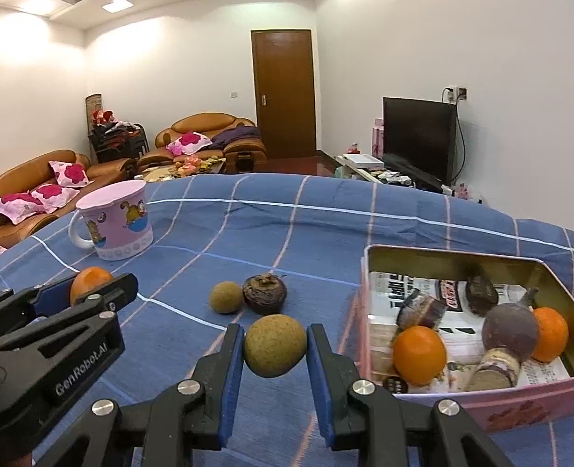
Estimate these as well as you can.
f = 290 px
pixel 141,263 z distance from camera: 0.310 m
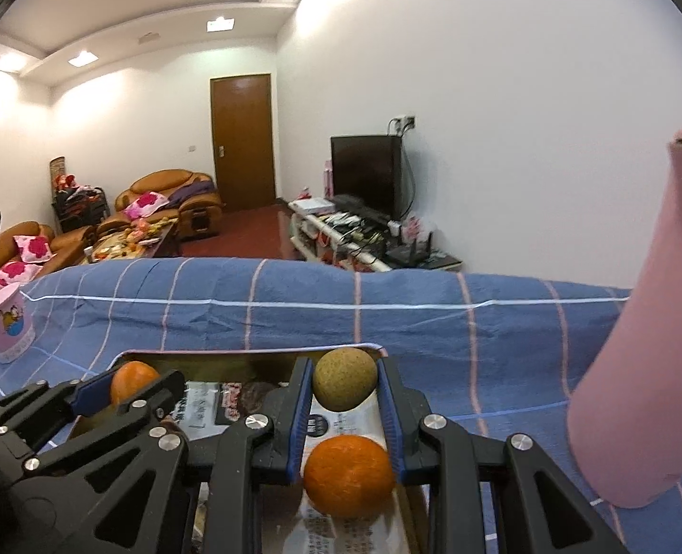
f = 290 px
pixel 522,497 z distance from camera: 0.040 m
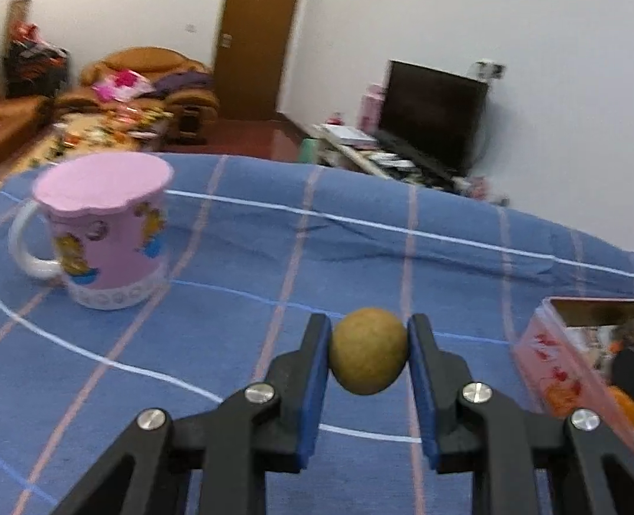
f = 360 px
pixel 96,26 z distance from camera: 2.748 m
